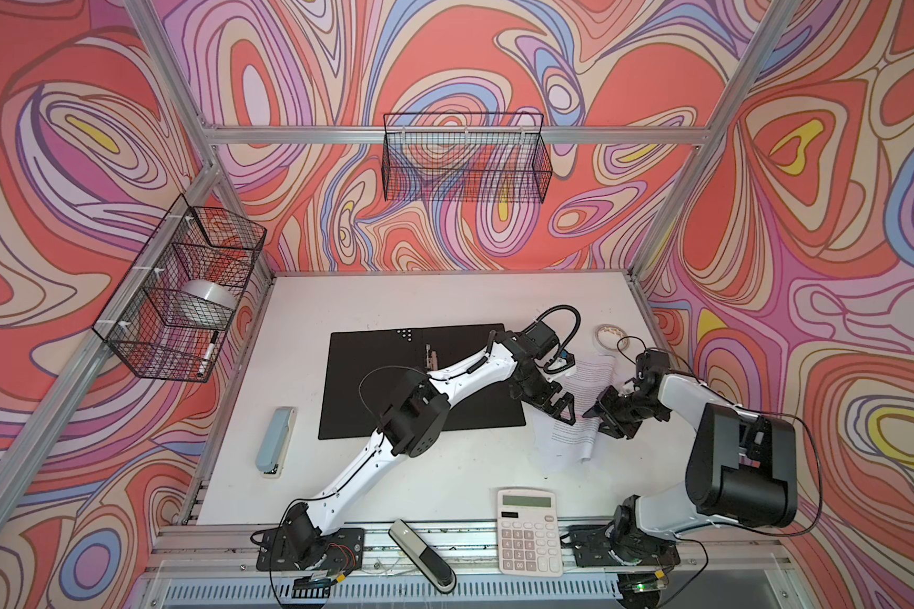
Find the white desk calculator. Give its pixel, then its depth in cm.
(529, 541), 73.9 cm
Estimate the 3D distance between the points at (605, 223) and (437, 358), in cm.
65.4
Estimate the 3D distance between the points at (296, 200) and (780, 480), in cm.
112.9
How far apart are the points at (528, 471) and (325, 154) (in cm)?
90.4
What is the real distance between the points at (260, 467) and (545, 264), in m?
0.993
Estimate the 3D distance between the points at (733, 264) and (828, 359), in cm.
28.3
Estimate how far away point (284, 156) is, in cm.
98.0
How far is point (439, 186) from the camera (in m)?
1.066
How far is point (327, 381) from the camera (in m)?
0.988
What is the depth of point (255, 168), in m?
1.001
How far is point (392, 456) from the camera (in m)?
0.627
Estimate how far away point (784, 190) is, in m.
0.744
